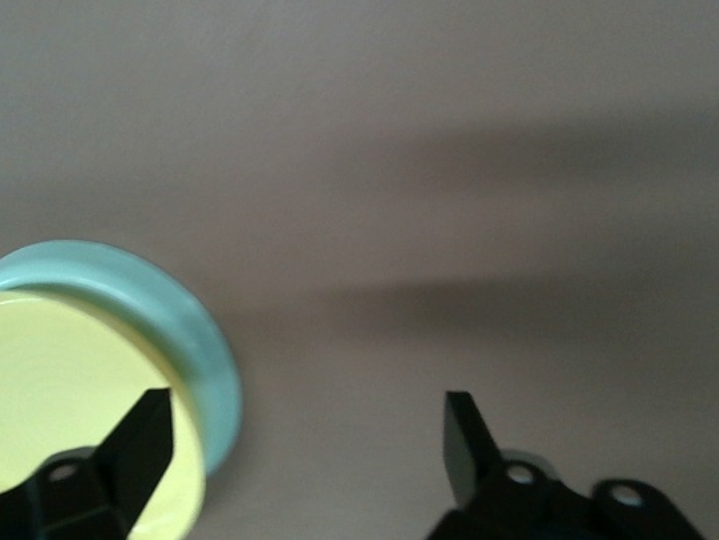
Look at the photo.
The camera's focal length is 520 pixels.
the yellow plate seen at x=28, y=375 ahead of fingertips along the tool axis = 12.9 cm
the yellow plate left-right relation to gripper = left
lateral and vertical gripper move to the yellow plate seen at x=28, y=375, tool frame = left 17.2 cm and down 4.5 cm
